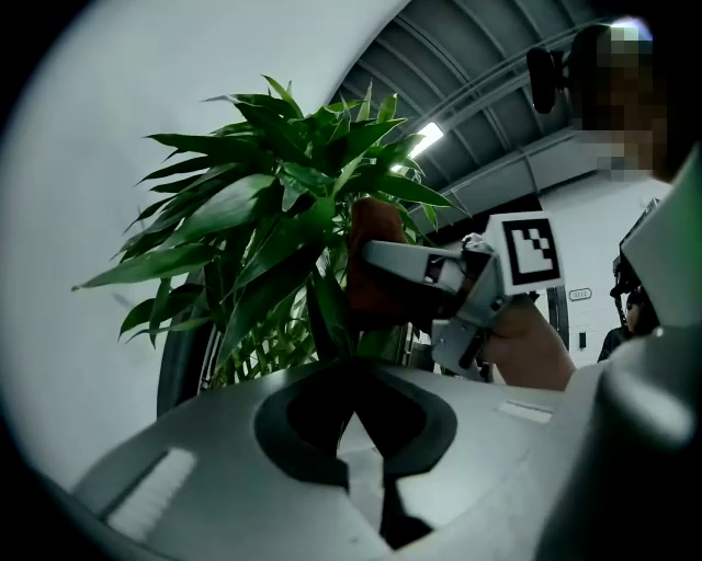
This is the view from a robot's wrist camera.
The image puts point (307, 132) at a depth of 24 cm.
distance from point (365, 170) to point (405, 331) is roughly 219 cm
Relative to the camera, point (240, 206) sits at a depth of 12 cm.
